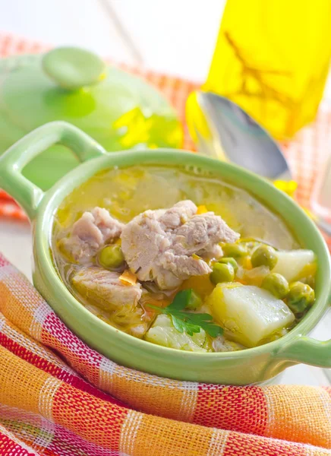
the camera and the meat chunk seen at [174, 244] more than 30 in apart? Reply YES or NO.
NO
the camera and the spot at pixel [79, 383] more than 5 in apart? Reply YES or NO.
YES
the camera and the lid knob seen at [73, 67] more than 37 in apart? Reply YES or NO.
NO
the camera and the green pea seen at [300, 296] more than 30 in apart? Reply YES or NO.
NO
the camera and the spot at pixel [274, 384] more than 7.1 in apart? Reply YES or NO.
YES
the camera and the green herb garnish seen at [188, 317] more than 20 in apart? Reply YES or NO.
NO
